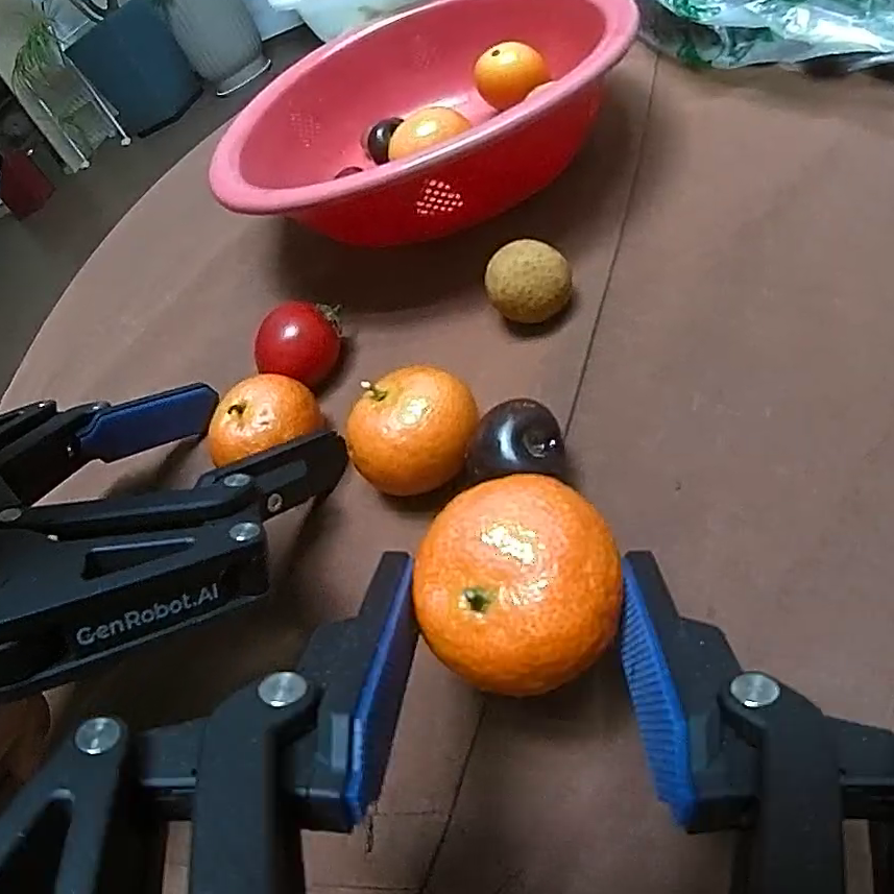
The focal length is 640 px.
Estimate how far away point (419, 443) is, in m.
0.17
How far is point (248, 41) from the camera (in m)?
1.92
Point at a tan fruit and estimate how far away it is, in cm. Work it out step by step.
Location: (526, 280)
Edges: (485, 281), (571, 281)
Span in the image = 571 − 485 = 86 px
Real span ≈ 2.7 cm
Depth = focal length × real span / span in the image = 640 × 2.7 / 86 = 20.1 cm
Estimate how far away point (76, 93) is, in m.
2.06
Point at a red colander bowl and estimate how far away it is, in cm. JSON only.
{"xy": [278, 162], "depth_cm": 27.8}
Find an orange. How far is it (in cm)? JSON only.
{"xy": [514, 566], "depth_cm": 10.4}
